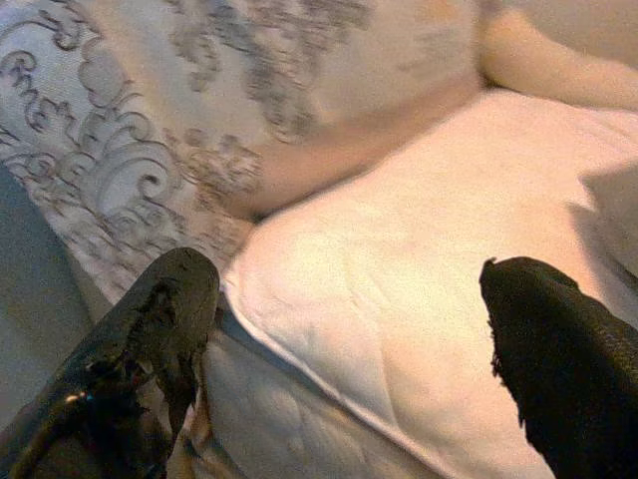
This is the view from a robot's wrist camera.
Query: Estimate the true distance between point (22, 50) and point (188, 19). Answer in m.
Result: 0.155 m
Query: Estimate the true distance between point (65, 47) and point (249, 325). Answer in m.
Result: 0.272 m
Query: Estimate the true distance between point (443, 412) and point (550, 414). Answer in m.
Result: 0.299 m
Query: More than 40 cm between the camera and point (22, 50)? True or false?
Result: false
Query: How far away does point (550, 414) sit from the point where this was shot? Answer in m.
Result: 0.075 m
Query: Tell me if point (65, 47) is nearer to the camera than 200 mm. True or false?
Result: false
